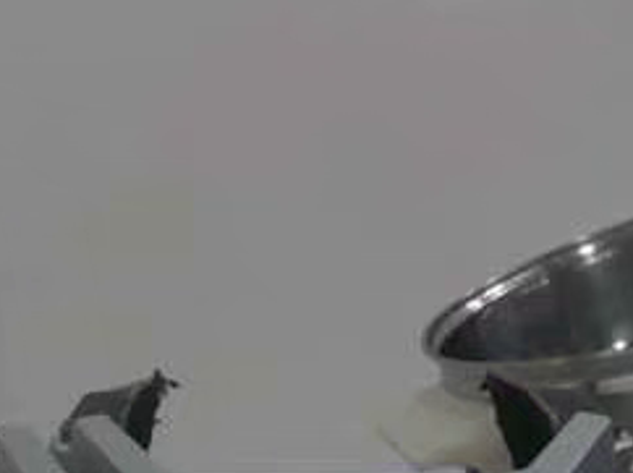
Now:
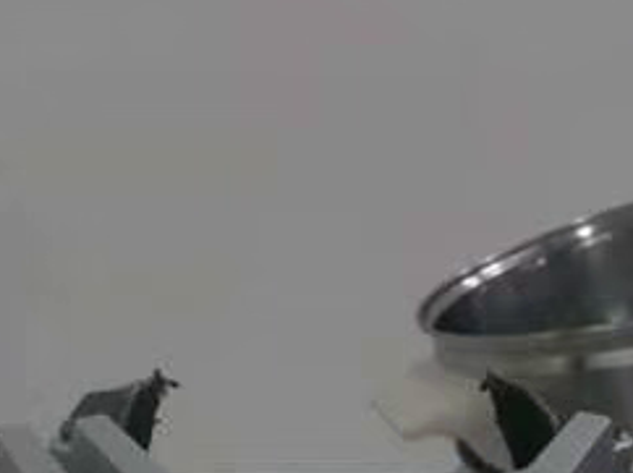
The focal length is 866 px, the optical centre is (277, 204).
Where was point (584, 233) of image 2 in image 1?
[586, 251]
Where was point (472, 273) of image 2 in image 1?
[475, 295]
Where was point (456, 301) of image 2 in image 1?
[460, 325]
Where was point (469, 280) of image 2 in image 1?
[473, 303]
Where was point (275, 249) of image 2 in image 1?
[274, 275]
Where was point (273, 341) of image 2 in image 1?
[273, 368]
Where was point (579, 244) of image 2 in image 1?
[581, 262]
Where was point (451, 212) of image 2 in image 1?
[448, 234]
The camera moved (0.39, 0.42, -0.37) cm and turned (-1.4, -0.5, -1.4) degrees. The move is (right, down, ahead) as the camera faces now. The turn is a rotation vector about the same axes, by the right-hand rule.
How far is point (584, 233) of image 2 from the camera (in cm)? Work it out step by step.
Match in image 1: (586, 251)
Lens distortion: small
With the camera's turn undone = (586, 251) rotated by (1.4, 0.5, 1.4) degrees = (593, 238)
Disparity in x = 593 − 584 = 9 px, too small to triangulate
Depth by eye ≈ 57.2 cm
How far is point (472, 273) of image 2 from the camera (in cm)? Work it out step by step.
Match in image 1: (475, 295)
Lens distortion: small
With the camera's turn undone = (475, 295) rotated by (1.4, 0.5, 1.4) degrees = (480, 279)
Disparity in x = 480 − 472 = 8 px, too small to triangulate
Depth by eye ≈ 53.9 cm
